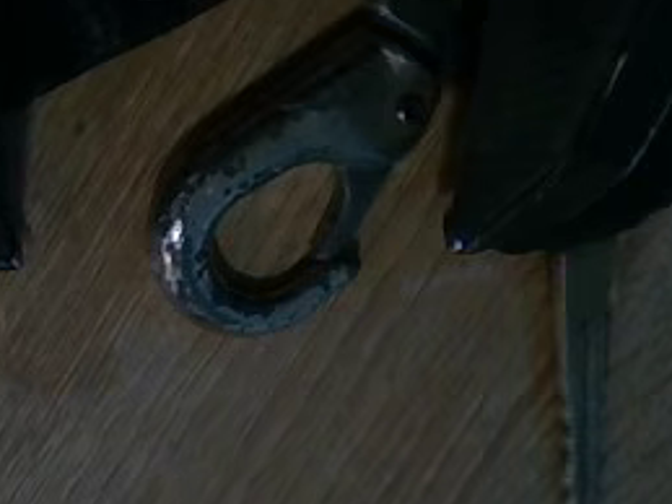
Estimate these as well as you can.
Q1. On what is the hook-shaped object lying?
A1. A brown wooden surface

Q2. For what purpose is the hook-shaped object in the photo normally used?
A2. Attaching or lifting loads

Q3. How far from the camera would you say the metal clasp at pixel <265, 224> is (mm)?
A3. 122 mm

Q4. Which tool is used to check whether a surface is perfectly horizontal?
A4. A spirit level

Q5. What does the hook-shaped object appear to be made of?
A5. It appears to be made of metal with a worn, dark finish.

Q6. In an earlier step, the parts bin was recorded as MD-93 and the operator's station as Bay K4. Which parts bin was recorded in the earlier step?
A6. MD-93

